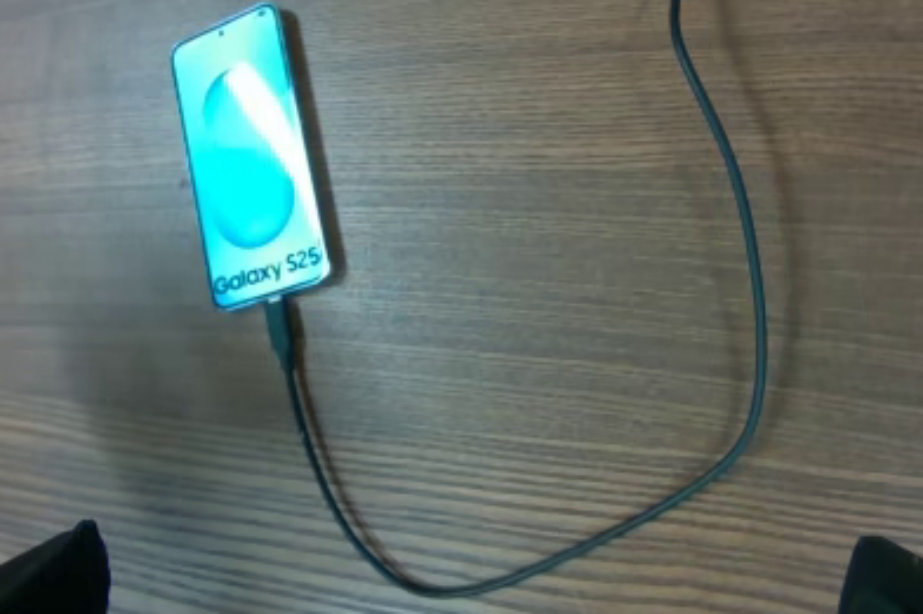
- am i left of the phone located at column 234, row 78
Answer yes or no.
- no
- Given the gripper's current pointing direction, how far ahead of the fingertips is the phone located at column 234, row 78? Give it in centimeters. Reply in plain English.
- The along-axis distance from the fingertips to the phone located at column 234, row 78 works out to 32.2 cm.
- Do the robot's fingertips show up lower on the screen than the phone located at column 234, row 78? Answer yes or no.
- Yes.
